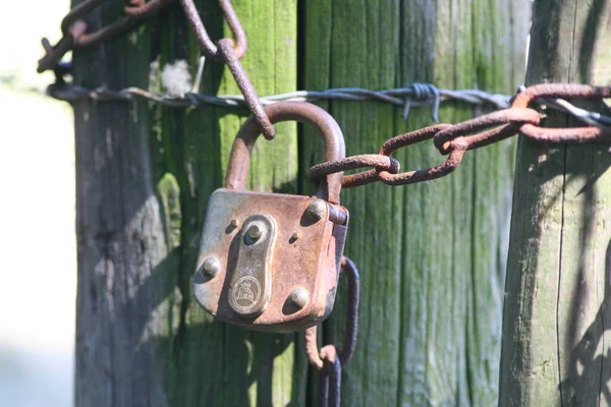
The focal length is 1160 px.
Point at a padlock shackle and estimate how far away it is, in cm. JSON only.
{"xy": [288, 115], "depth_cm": 48.0}
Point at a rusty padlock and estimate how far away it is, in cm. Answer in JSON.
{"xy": [273, 238], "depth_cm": 46.6}
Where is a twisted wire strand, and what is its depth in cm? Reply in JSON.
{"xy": [316, 96], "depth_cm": 51.0}
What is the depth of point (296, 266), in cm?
46.3
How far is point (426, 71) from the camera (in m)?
0.51
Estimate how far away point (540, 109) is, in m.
0.42
